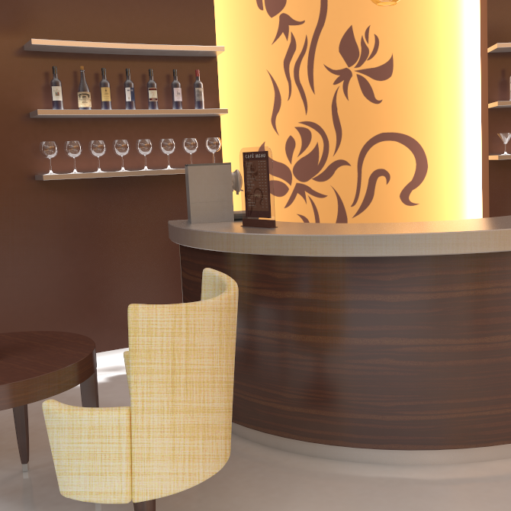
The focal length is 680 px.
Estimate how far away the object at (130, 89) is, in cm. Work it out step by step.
Edges: (128, 68), (130, 109)
True size ≈ 29.1 cm
Size in pixels = √((130 − 128)² + (109 − 68)²) = 41 px
Distance from the camera = focal length × true size ÷ size in pixels = 680 × 29.1 ÷ 41 = 482.6 cm
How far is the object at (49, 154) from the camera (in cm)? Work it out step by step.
Edges: (47, 141), (53, 174)
True size ≈ 22.6 cm
Size in pixels = √((53 − 47)² + (174 − 141)²) = 34 px
Distance from the camera = focal length × true size ÷ size in pixels = 680 × 22.6 ÷ 34 = 452.0 cm
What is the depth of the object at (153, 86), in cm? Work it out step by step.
Edges: (151, 68), (153, 109)
True size ≈ 29.6 cm
Size in pixels = √((153 − 151)² + (109 − 68)²) = 41 px
Distance from the camera = focal length × true size ÷ size in pixels = 680 × 29.6 ÷ 41 = 490.9 cm
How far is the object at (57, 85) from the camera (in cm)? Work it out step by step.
Edges: (54, 66), (58, 109)
True size ≈ 29.4 cm
Size in pixels = √((58 − 54)² + (109 − 66)²) = 43 px
Distance from the camera = focal length × true size ÷ size in pixels = 680 × 29.4 ÷ 43 = 464.9 cm
